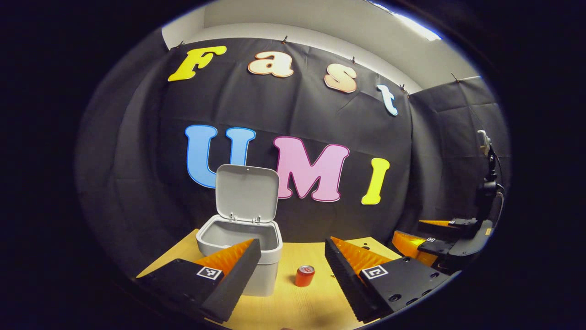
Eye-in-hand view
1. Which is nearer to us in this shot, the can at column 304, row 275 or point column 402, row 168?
the can at column 304, row 275
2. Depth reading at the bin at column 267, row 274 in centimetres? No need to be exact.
approx. 26cm
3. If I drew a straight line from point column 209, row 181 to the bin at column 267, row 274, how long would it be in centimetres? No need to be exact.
approx. 50cm
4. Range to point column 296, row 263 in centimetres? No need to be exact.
approx. 55cm
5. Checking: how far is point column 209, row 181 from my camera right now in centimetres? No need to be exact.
approx. 58cm
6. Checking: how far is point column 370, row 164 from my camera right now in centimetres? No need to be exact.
approx. 70cm
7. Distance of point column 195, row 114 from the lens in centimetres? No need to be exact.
approx. 53cm
